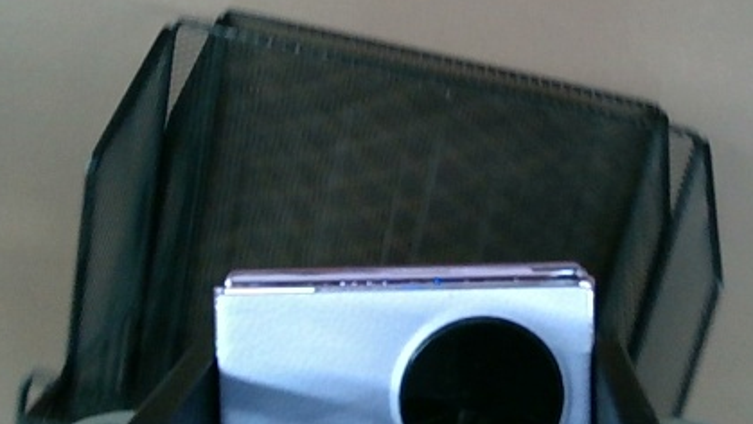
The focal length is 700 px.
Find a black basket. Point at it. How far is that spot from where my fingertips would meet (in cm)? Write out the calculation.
Where the fingertips would meet: at (417, 365), depth ≈ 16.4 cm
Black basket: at (268, 144), depth ≈ 37.5 cm
Forward = object depth − fingertip depth = 37.5 − 16.4 = 21.1 cm
Right of the fingertips ≈ -9.4 cm
Down from the fingertips ≈ -4.2 cm
Straight-line distance = √(forward² + right² + down²) = √(21.1² + (-9.4)² + (-4.2)²) = 23.5 cm
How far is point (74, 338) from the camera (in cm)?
26.3
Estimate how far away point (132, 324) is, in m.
0.320
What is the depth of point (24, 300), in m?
0.390
